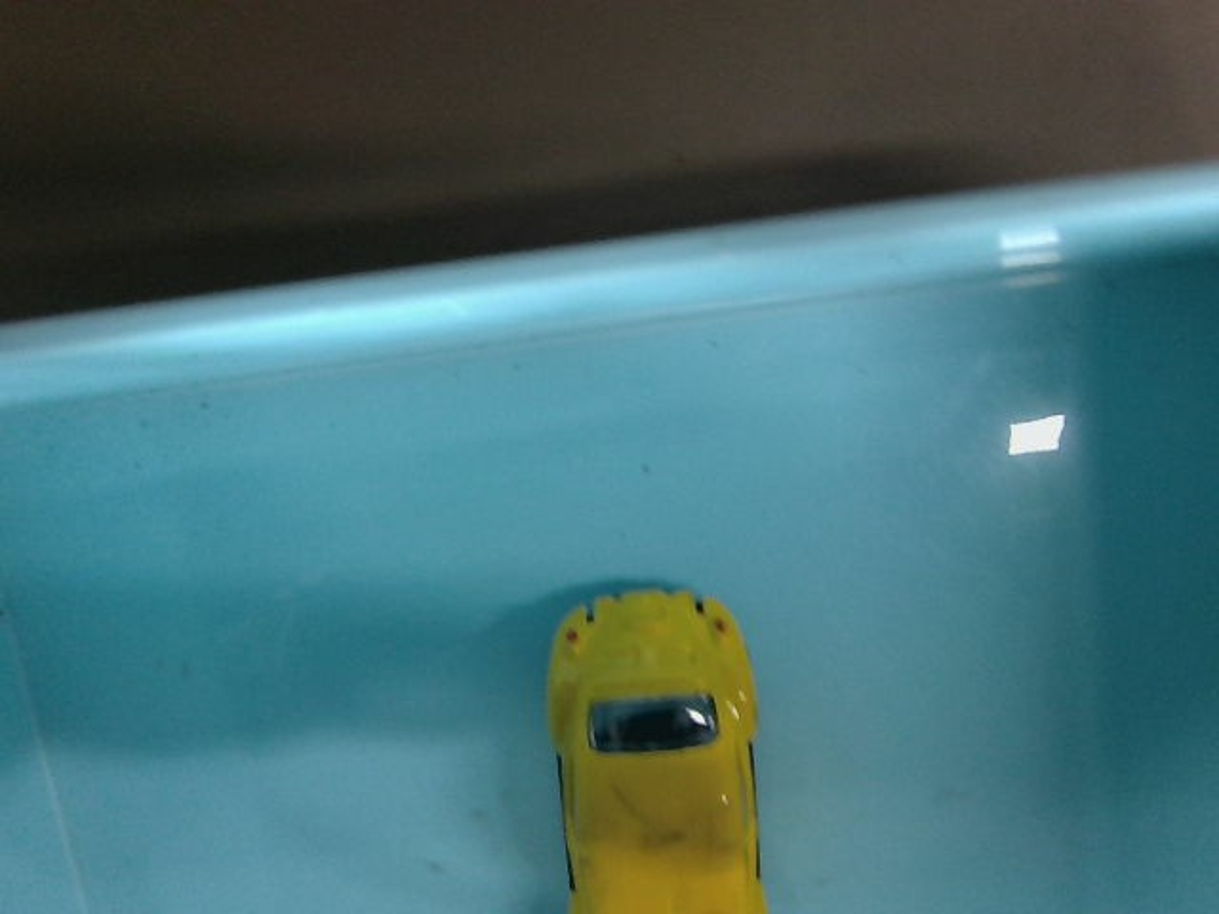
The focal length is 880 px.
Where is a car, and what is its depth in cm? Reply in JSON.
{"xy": [650, 684], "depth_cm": 17.9}
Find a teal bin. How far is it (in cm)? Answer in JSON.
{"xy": [307, 515], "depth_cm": 21.1}
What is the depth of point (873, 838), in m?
0.22
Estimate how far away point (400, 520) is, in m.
0.21
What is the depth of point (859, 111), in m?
0.20
